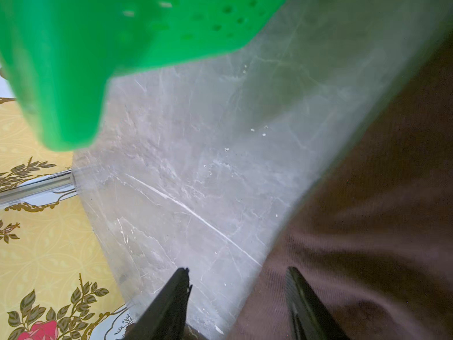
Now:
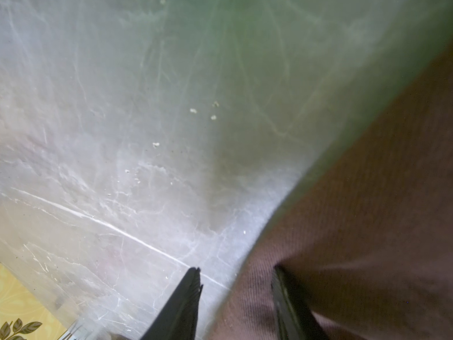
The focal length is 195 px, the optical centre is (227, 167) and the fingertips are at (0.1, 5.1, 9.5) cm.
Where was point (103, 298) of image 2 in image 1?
[163, 271]
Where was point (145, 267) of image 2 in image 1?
[201, 242]
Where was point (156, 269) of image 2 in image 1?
[209, 244]
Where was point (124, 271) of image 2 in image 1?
[185, 245]
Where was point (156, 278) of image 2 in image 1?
[208, 253]
